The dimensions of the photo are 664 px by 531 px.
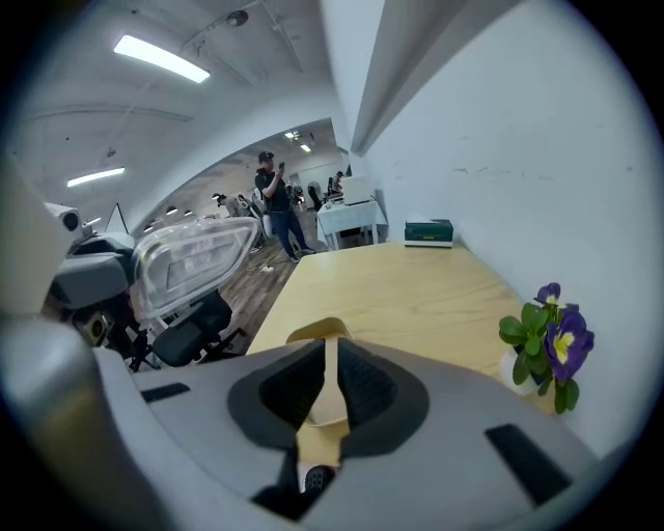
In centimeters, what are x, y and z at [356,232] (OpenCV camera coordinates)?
(47.6, -58.4, 294.6)

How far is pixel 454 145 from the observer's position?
34.7 cm

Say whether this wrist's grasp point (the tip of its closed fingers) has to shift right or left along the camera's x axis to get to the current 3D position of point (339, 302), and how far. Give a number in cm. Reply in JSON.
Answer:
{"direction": "right", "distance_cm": 2.7}

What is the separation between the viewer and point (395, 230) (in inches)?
51.01

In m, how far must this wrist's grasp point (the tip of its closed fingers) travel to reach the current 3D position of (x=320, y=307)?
0.274

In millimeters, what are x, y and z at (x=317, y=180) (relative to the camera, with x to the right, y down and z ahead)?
(-411, -2515, 4454)

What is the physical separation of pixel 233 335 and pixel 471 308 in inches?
64.36

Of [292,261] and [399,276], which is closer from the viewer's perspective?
[399,276]

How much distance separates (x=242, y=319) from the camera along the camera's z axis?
152.8 centimetres

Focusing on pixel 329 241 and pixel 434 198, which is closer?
pixel 434 198

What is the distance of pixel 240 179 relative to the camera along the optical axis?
3834 millimetres

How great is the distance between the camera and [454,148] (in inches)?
13.88

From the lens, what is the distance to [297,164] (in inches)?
165.23

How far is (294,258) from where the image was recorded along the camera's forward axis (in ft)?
8.375

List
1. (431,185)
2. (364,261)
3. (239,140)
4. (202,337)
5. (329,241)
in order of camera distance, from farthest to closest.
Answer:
(239,140)
(329,241)
(202,337)
(431,185)
(364,261)

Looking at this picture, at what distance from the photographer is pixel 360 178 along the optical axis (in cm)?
139.4

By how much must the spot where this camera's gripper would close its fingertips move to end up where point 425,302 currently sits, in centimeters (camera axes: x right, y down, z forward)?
(20.8, 3.0, 19.3)

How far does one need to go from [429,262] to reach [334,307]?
29.9 centimetres

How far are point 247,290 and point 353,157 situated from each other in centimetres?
267.8

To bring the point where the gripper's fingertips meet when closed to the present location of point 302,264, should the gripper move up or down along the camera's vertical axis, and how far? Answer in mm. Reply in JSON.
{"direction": "up", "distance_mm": 46}

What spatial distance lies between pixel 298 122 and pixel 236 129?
1.242 metres

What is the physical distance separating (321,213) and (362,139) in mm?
1109

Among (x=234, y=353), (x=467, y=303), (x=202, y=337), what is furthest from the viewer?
(x=234, y=353)

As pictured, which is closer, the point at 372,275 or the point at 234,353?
the point at 372,275

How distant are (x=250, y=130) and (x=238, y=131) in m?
0.274

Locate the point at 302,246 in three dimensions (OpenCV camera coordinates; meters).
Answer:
(-0.491, -0.287, 2.611)

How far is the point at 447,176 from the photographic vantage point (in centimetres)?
44.1
